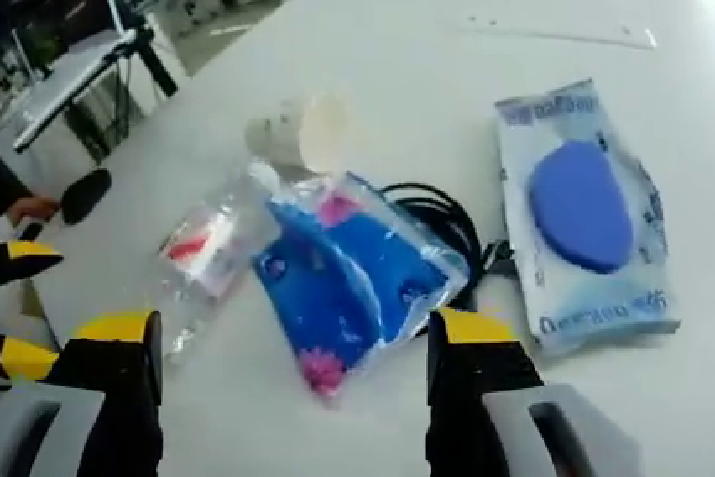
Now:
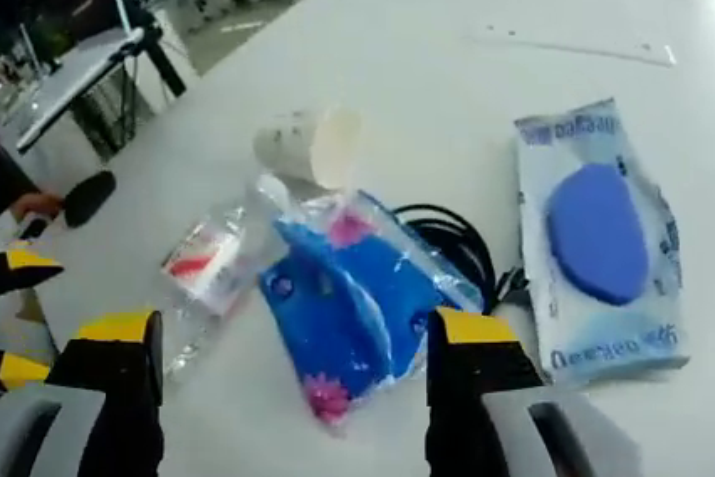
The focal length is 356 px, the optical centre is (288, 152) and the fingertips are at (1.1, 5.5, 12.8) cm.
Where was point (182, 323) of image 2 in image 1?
[179, 304]
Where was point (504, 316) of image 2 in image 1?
[491, 288]
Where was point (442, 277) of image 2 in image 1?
[428, 249]
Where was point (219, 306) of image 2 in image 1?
[215, 288]
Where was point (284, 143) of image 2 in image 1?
[274, 131]
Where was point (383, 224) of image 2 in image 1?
[370, 202]
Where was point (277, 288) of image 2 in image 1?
[271, 269]
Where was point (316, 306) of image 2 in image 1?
[309, 283]
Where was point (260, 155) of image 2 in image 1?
[251, 144]
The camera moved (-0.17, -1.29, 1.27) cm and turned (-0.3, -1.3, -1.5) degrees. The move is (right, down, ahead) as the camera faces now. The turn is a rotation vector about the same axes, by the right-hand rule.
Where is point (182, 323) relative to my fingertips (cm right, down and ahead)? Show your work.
Match in image 1: (179, 304)
Lens distortion: too large to triangulate
Depth by eye ~ 25.4 cm
Right of the camera ~ -8.6 cm
Down from the camera ~ 13.8 cm
From the fingertips = (right, down, depth) - fingertips = (-8.6, 13.8, 25.4) - (1.1, 5.5, 12.8) = (-9.7, 8.3, 12.6) cm
Between the fingers? no
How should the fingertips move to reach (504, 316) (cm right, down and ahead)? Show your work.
Match in image 1: (491, 288)
Lens distortion: too large to triangulate
Depth by eye ~ 16.9 cm
Right of the camera ~ 13.1 cm
Down from the camera ~ 9.9 cm
From the fingertips = (right, down, depth) - fingertips = (13.1, 9.9, 16.9) - (1.1, 5.5, 12.8) = (12.0, 4.4, 4.1) cm
Between the fingers? no
